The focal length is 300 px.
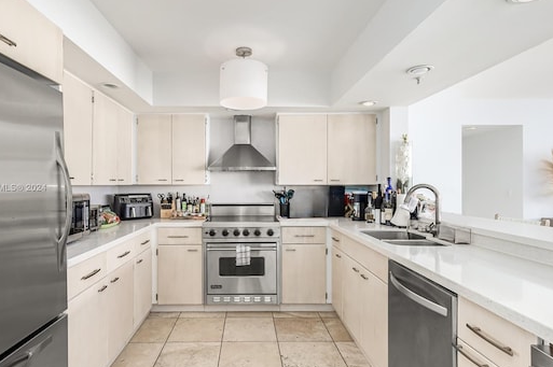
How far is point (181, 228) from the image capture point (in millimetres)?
3174

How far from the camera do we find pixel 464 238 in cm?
209

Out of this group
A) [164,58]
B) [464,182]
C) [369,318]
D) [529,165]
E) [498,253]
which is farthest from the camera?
[464,182]

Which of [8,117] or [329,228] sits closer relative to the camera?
[8,117]

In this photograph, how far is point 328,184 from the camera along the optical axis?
361 centimetres

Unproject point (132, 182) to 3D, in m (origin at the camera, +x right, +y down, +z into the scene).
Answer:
(-1.67, -0.01, 3.31)

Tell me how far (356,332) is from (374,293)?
0.60 metres

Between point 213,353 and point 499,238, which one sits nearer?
point 499,238

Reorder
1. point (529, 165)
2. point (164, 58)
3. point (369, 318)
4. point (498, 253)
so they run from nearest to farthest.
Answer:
point (498, 253)
point (369, 318)
point (164, 58)
point (529, 165)

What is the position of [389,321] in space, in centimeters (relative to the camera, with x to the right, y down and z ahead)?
(70, 87, 192)

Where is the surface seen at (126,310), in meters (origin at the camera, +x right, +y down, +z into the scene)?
(-1.25, 1.06, 2.37)

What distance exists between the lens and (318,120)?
142 inches

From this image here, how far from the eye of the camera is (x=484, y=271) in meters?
1.46

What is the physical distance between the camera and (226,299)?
3149mm

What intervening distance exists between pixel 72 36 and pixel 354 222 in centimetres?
296

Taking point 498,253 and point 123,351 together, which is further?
point 123,351

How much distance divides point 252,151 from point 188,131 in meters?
0.81

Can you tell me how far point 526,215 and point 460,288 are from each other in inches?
197

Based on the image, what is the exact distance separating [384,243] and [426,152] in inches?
110

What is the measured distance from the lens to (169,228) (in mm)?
3165

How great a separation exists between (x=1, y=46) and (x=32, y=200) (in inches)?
24.5

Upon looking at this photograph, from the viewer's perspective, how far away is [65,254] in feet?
4.38

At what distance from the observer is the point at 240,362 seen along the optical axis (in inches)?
89.5
